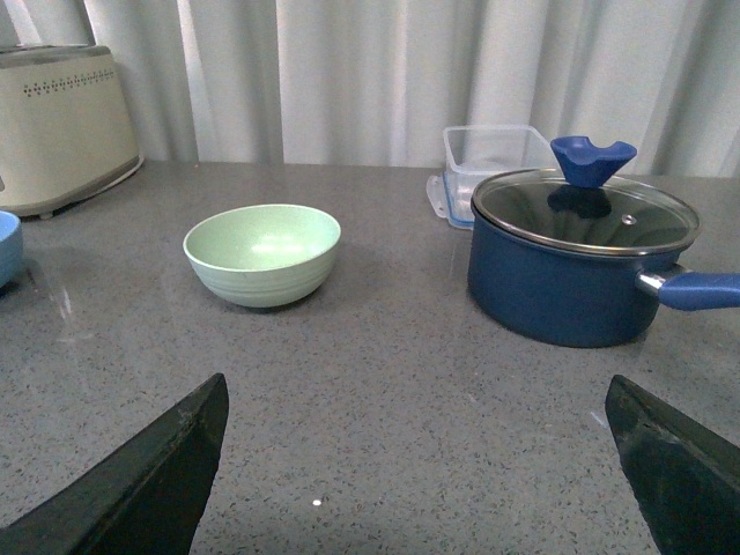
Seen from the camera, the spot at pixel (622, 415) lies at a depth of nine centimetres.
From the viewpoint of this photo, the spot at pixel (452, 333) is thirty-seven centimetres away.
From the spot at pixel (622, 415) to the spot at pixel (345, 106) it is seventy-three centimetres.
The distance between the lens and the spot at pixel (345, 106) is seventy-four centimetres.
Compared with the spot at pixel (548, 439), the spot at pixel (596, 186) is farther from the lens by eight centimetres.
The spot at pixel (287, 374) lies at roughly thirty-three centimetres from the camera.
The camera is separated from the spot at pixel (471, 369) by thirty-three centimetres.
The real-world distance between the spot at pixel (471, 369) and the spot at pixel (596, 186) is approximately seventeen centimetres.
